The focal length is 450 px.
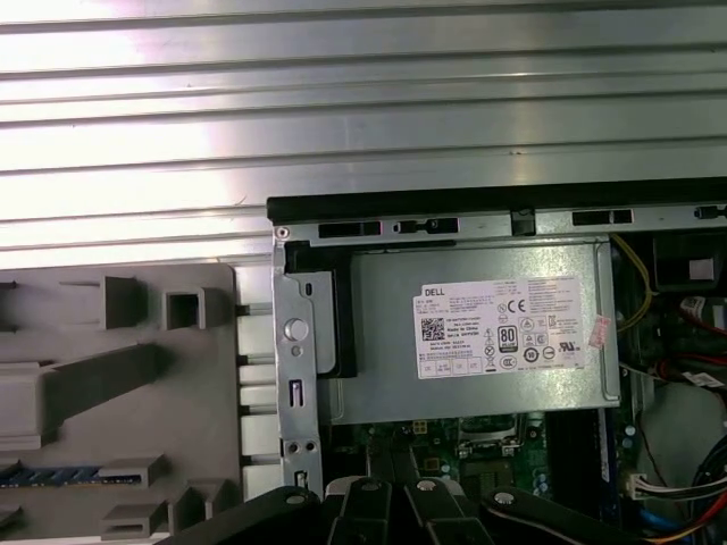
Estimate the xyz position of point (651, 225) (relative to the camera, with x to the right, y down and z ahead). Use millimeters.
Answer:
(129, -24, 199)

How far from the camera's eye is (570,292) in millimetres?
206

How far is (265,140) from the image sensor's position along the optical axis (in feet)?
1.199

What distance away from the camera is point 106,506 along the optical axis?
347 mm

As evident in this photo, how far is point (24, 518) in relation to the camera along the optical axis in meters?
0.346

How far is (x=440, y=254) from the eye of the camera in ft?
0.672

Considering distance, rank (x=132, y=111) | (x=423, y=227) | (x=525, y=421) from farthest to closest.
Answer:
1. (x=132, y=111)
2. (x=525, y=421)
3. (x=423, y=227)

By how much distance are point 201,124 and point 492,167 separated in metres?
0.240

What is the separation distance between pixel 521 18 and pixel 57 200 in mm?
411

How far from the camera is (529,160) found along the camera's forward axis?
0.369 meters

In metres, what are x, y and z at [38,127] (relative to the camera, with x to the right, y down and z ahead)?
(-0.264, -0.123, 0.363)

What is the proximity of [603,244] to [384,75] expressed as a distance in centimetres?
24.0

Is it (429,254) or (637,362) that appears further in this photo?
(637,362)

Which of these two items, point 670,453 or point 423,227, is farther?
point 670,453

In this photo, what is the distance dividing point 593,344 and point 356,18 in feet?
1.034

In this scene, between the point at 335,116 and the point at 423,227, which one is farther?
the point at 335,116

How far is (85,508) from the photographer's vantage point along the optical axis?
0.347m

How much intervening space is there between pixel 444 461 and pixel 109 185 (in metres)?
0.344

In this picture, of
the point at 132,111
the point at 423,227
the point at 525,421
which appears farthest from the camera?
the point at 132,111

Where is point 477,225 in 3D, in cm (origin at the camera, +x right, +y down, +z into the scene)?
(5.0, -2.3, 19.6)

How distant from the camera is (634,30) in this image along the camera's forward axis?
373mm

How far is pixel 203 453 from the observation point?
0.351m

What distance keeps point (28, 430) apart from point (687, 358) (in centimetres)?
39.4
